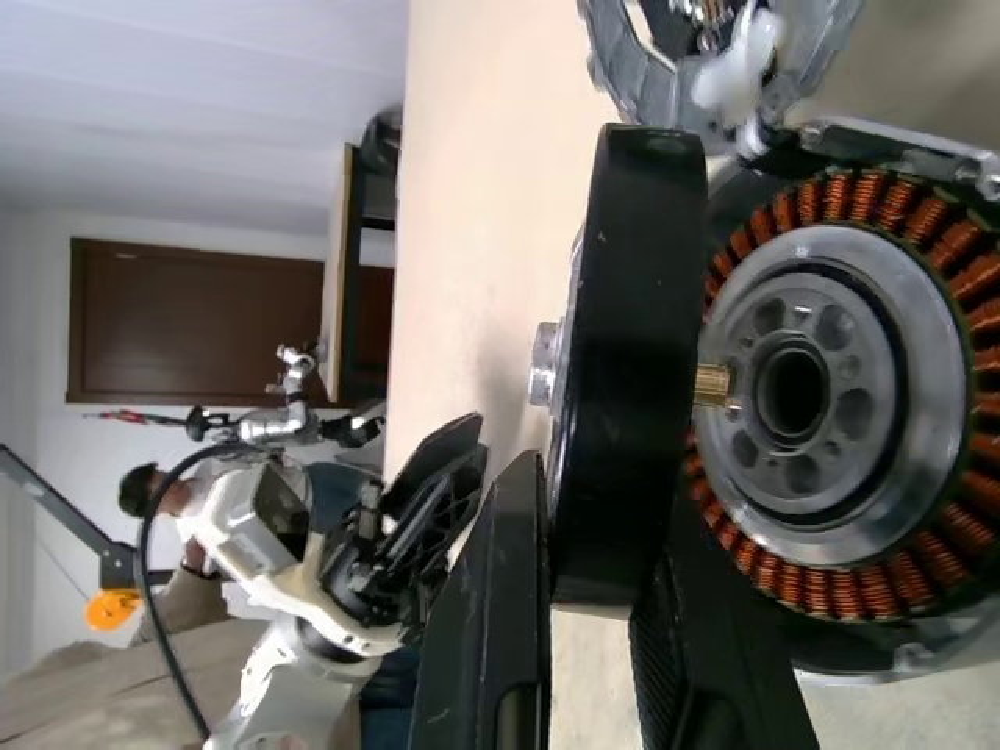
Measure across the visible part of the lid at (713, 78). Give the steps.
True size ≈ 4.7 cm
Endpoints: (592, 78), (821, 78)
Size in pixels = 821 - 592 = 229 px
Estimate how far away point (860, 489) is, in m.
0.109
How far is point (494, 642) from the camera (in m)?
0.061
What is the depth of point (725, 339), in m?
0.137
